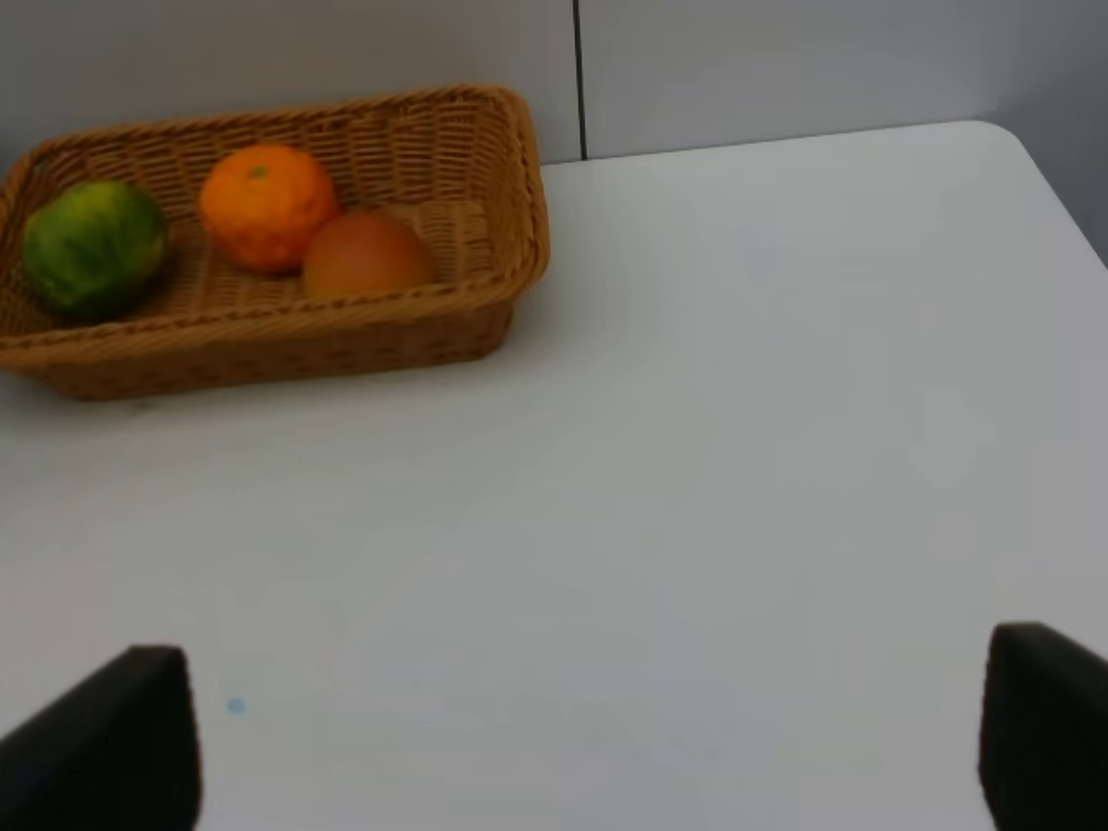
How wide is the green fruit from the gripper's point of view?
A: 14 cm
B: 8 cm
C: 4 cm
B
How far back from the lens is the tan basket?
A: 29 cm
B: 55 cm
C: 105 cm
B
